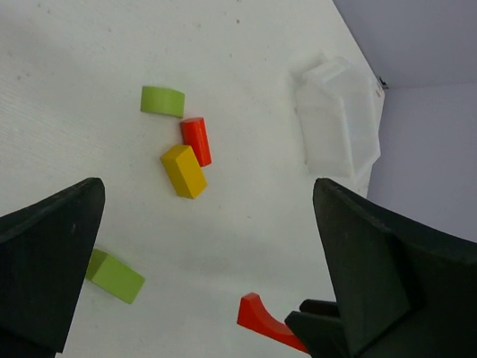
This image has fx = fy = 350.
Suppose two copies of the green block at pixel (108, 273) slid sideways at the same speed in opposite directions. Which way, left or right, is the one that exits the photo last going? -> Right
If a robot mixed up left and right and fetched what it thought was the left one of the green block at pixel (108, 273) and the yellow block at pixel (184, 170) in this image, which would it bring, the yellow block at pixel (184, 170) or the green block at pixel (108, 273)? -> The yellow block
